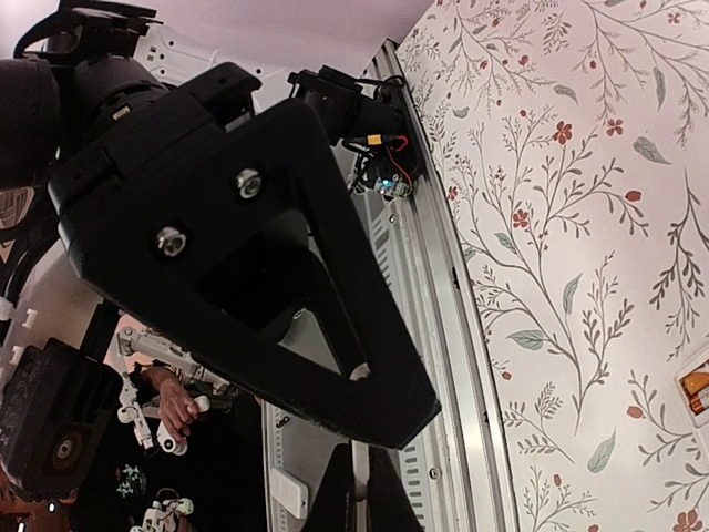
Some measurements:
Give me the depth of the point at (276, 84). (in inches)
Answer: Approx. 15.1 inches.
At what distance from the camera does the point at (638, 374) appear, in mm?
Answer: Approx. 172 millimetres.
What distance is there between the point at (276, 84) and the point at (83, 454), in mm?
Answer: Approx. 392 millimetres.
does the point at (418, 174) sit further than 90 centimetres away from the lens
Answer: No.
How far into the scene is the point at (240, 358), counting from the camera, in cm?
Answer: Approx. 7.0 centimetres.
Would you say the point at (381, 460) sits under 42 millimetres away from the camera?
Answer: No.
